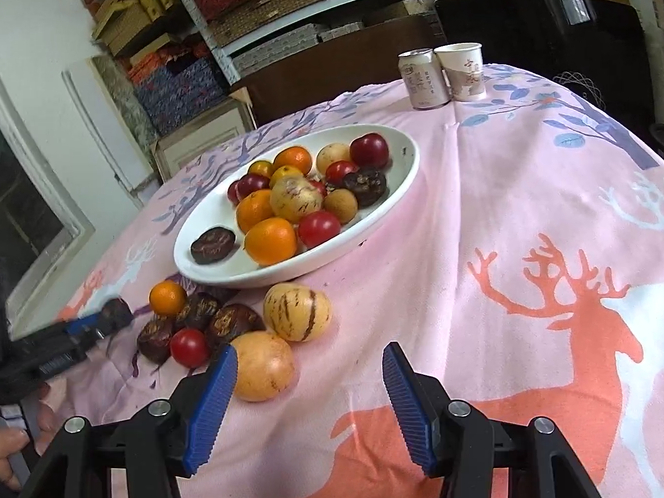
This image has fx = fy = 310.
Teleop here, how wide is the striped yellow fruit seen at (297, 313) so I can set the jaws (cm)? 3.9 centimeters, roughly.
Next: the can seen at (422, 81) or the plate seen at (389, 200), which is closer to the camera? The nearer one is the plate.
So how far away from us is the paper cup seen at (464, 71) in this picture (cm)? 32.5 centimeters from the camera.
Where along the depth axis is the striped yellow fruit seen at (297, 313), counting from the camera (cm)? Somewhere near 16.4 centimeters.
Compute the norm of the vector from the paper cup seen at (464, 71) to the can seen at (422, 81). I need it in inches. I'd say 2.6 inches.
